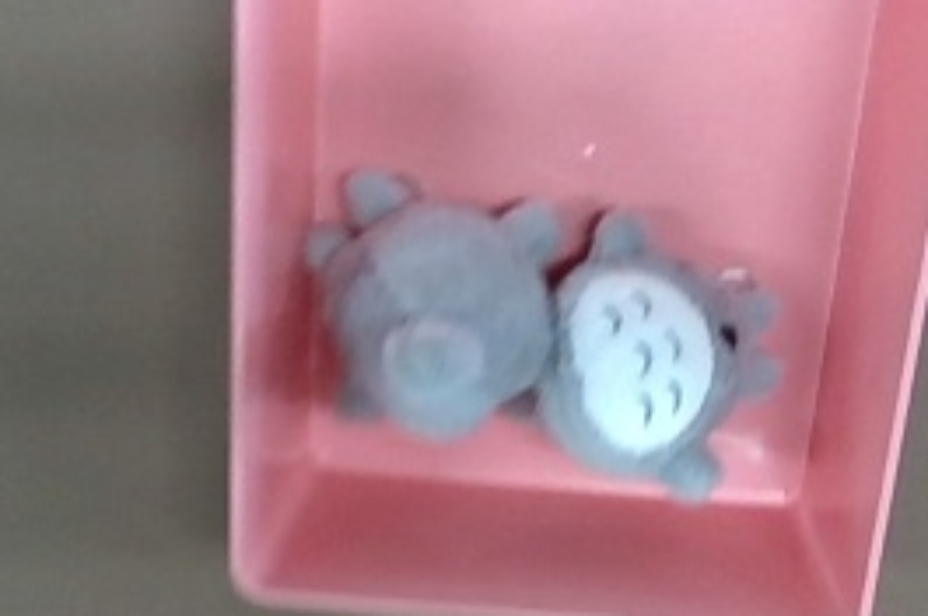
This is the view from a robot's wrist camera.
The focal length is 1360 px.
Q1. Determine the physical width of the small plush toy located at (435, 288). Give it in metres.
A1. 0.092 metres

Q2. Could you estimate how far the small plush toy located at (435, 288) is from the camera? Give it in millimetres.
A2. 502 millimetres

